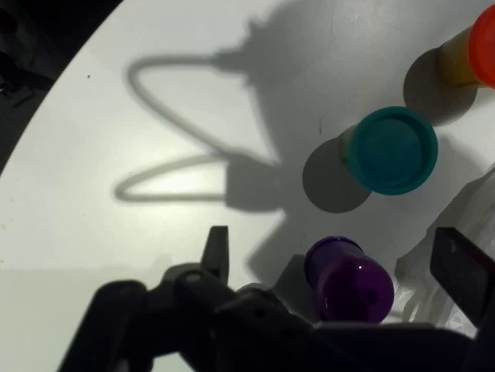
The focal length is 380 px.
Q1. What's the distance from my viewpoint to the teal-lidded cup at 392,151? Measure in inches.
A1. roughly 8.7 in

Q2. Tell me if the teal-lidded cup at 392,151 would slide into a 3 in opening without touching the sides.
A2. yes

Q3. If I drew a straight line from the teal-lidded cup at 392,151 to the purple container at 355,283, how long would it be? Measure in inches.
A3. roughly 3.1 in

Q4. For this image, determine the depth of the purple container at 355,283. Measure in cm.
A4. roughly 22.1 cm

